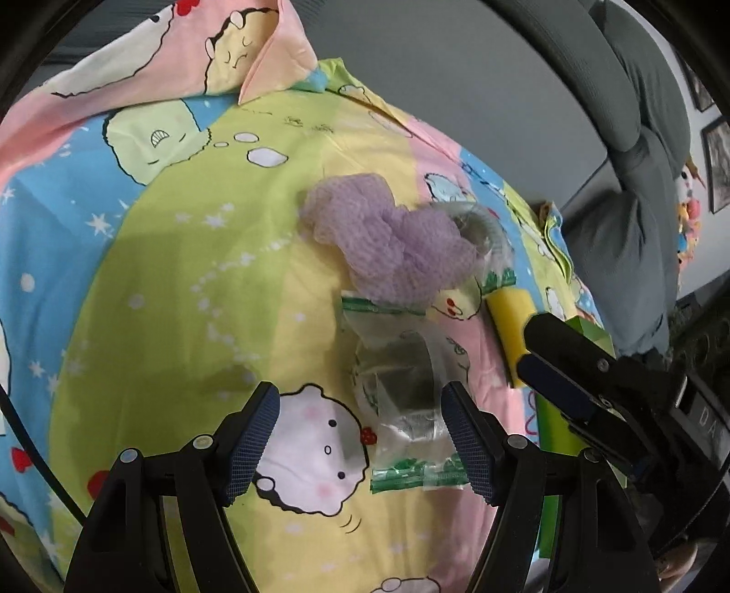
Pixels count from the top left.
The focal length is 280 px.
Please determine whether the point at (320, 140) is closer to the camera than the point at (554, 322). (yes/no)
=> No.
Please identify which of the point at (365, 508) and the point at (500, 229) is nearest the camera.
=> The point at (365, 508).
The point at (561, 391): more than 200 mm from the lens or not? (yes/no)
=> No.
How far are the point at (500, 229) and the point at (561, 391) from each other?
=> 166 mm.
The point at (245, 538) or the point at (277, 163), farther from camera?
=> The point at (277, 163).
